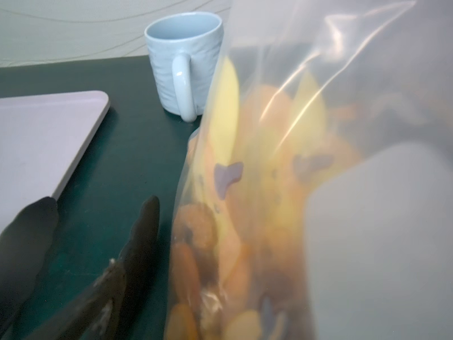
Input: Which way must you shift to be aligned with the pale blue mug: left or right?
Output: left
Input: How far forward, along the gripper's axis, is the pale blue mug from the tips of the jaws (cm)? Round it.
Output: 16
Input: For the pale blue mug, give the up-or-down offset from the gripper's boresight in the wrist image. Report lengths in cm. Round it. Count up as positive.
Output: +9
